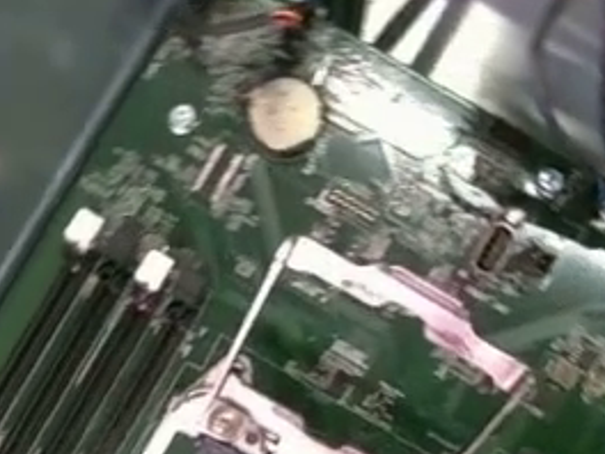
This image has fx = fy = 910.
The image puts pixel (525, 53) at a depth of 27.3 cm.
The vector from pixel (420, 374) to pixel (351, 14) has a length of 10.5 cm.
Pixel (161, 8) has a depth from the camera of 24.9 cm.
